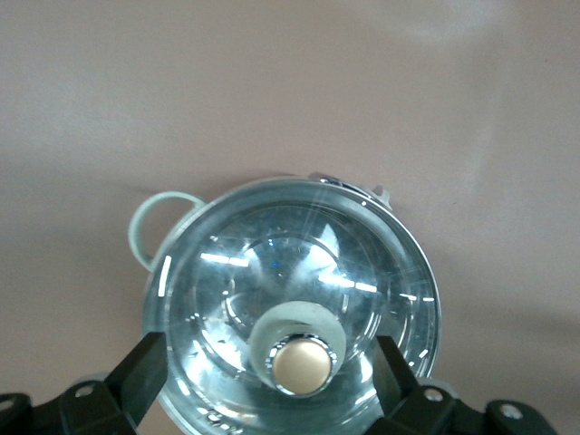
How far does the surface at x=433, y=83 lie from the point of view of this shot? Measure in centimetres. about 40.9 cm
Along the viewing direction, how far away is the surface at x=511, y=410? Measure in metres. about 0.095 m
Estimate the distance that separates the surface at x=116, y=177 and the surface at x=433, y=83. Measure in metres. about 0.379 m
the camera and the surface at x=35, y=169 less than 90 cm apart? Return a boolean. true
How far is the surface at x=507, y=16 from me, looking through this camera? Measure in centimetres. about 41.0 cm
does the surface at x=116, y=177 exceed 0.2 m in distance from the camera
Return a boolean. true
